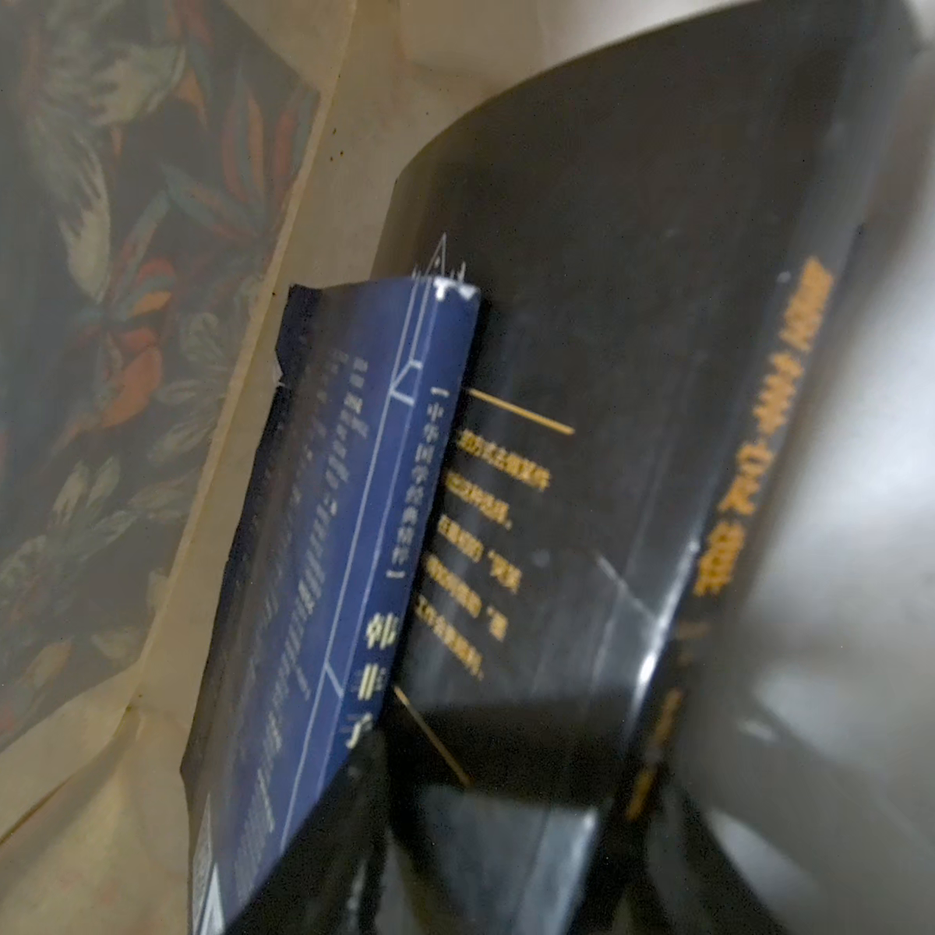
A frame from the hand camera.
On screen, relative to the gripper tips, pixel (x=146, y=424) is higher.
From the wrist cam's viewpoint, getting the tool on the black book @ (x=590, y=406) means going up.
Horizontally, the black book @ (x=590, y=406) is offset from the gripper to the right.
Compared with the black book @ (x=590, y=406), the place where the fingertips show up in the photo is lower.
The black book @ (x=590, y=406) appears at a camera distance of 7 centimetres.
